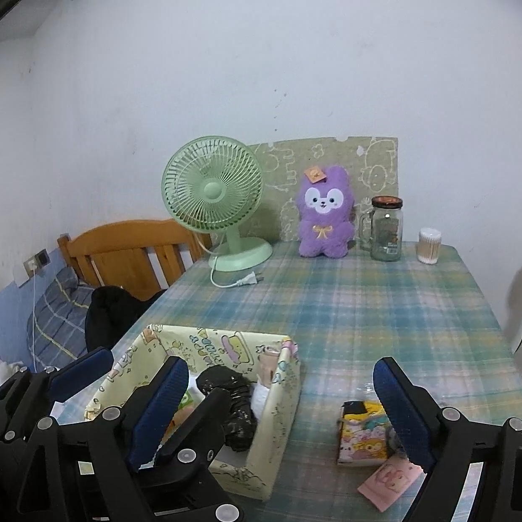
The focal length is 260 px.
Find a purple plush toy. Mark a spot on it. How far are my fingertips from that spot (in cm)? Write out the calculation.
Where the fingertips would meet: at (282, 361), depth: about 12.9 cm
Purple plush toy: at (325, 215), depth: about 56.8 cm
Forward = object depth - fingertip depth = 56.8 - 12.9 = 43.9 cm
Right of the fingertips: about 10.0 cm
Down from the fingertips: about -20.6 cm
Straight-line distance = sqrt(forward^2 + right^2 + down^2) = sqrt(43.9^2 + 10.0^2 + (-20.6)^2) = 49.5 cm
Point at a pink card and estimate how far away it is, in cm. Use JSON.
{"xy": [388, 480], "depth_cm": 19.0}
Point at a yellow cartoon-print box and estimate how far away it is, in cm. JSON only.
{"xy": [282, 400], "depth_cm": 22.2}
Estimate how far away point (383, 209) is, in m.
0.510
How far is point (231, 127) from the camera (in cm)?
58.4
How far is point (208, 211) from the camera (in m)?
0.504
